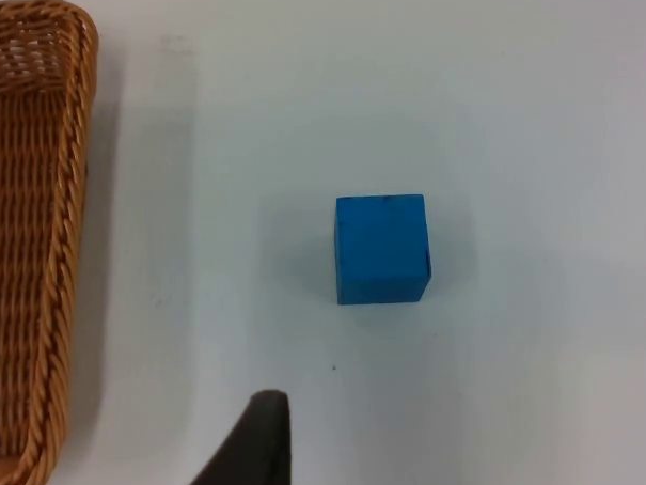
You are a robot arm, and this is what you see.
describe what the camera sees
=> A blue cube sits on a pale surface, with part of a brown wicker basket at the left and a dark gripper tip at the bottom edge.
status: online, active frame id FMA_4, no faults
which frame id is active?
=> FMA_4
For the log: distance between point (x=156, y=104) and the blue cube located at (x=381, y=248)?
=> Just about 0.204 metres.
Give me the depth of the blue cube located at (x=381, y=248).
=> Close to 0.352 metres.
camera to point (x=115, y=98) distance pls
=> About 0.455 metres from the camera.
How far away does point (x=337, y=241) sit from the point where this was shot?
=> Depth: 0.359 metres.
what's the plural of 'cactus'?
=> Cacti or cactuses
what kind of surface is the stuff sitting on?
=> It's a smooth, plain, pale grey-white surface.
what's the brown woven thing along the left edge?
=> It looks like a wicker basket, only partly in view.
